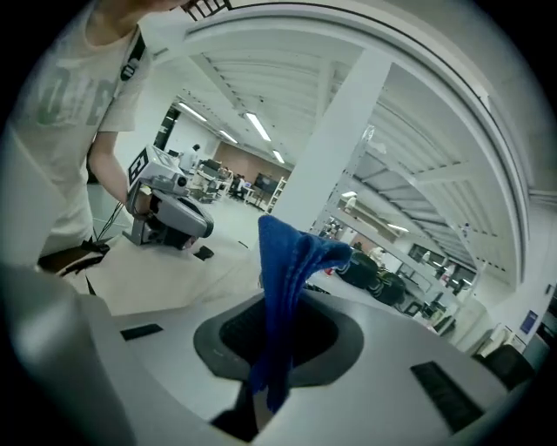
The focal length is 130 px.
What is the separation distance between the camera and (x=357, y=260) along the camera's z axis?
0.894 metres

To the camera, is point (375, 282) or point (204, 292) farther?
point (375, 282)

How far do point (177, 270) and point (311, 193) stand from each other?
0.582m

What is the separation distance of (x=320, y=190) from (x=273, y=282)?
0.591 meters

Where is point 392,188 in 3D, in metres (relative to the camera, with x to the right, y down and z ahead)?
(0.894, -0.290, 0.862)

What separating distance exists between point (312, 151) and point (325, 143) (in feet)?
0.241

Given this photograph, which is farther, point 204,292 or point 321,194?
point 321,194

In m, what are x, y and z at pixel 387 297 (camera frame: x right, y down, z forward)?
(0.884, 0.614, 0.834)

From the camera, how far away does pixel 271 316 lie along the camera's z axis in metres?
0.077

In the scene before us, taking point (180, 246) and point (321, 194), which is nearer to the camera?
point (180, 246)

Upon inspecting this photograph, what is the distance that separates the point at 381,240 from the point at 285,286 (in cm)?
83.2

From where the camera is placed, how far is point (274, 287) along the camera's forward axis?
0.266 feet

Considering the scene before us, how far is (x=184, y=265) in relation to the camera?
0.187 m

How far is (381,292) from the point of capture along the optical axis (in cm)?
84.0

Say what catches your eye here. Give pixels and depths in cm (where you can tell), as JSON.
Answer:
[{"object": "cloth", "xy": [286, 261], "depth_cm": 8.6}, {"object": "backpack", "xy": [157, 279]}]

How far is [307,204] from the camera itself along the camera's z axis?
625mm

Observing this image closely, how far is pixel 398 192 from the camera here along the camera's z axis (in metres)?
0.853

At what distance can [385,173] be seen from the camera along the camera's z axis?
2.383ft
